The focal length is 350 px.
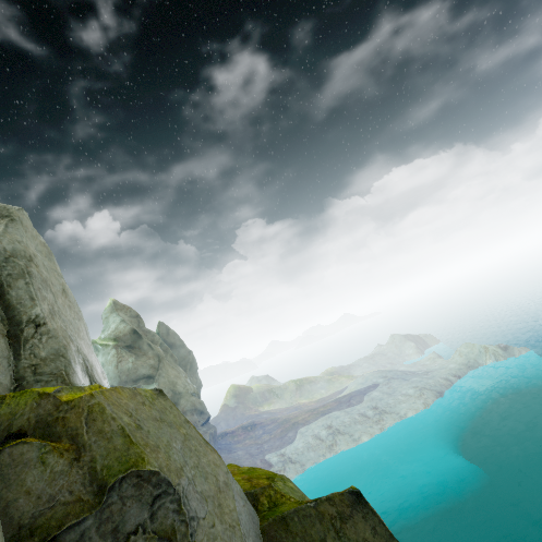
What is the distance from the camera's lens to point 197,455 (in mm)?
9061

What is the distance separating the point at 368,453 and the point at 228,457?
18.7 meters

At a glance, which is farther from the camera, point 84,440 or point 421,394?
point 421,394

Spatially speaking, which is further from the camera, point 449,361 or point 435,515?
point 449,361

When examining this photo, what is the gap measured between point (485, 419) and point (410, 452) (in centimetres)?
1768

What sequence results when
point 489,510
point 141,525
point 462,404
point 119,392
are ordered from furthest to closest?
point 462,404
point 489,510
point 119,392
point 141,525

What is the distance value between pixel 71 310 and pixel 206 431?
137 ft

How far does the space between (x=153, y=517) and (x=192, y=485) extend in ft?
3.60

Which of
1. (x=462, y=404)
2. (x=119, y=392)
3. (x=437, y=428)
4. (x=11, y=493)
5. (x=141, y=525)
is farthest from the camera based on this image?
(x=462, y=404)

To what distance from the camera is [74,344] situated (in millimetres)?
12281

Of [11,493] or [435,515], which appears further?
[435,515]

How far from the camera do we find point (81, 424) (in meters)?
7.38

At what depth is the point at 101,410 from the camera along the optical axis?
7.72 metres

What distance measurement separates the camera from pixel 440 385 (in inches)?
2159

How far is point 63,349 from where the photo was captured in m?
11.4

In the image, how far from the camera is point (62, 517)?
6.16m

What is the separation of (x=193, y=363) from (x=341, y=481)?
36.9 m

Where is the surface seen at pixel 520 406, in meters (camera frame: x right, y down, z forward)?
(37.47, 20.31, 53.71)

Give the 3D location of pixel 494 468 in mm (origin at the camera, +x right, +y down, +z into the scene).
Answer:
(27534, 24335, 44329)

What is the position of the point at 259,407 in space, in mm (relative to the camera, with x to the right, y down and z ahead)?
(-2613, 29164, 75678)

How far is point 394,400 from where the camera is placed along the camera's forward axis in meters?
53.5

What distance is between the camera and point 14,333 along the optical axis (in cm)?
1024

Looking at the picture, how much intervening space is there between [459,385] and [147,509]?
59.6m
